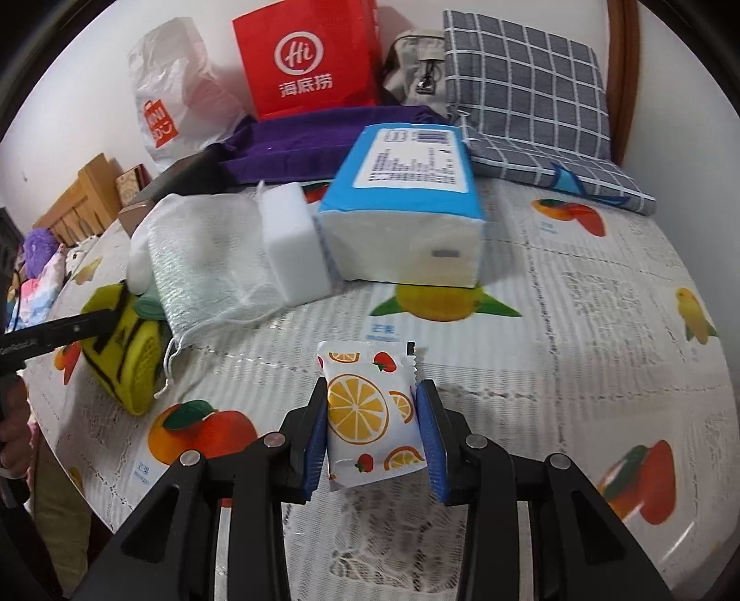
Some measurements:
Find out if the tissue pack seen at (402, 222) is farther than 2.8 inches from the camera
Yes.
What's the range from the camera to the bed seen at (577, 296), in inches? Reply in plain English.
Approximately 6.3 inches.
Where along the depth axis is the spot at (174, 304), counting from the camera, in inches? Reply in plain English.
The camera is 5.6 inches from the spot at (174, 304).
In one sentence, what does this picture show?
A black two-fingered gripper holds a small printed sachet over a fruit-patterned tablecloth, with various household items and bags behind it.
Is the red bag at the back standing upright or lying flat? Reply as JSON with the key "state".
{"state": "upright"}
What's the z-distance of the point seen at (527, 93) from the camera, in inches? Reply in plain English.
About 10.5 inches.
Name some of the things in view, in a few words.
Sachet, gripper, blue-and-white pack, white block, mesh pouch, red bag, checked fabric item
